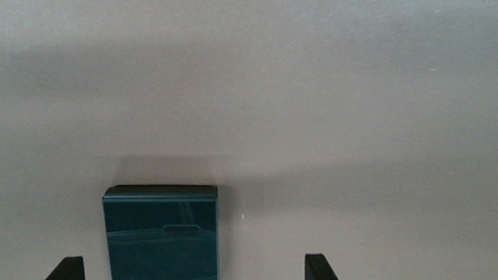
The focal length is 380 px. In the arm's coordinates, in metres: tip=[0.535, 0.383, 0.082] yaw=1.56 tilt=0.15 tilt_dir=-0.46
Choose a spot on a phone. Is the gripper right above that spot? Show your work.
Phone: at (161, 245)
Going straight down, the gripper lands at: (207, 198)
Error right in the image ≈ -0.029 m
Error up in the image ≈ -0.031 m
Image right, in the arm's axes = (cos(yaw), sin(yaw)) = (cos(1.56), sin(1.56)) = (0.011, 1.000)
Image up, in the arm's axes = (-sin(yaw), cos(yaw)) = (-1.000, 0.011)
Move = error right × image right + error up × image up = -0.029 × (0.011, 1.000) + (-0.031) × (-1.000, 0.011) = (0.031, -0.029) m
New position = tip + move = (0.535, 0.383) + (0.031, -0.029) = (0.566, 0.354) m
Distance to move = √(0.031² + (-0.029)²) = 0.042 m
Lined up (within 0.02 m)? 0.042 ≥ 0.02, so no
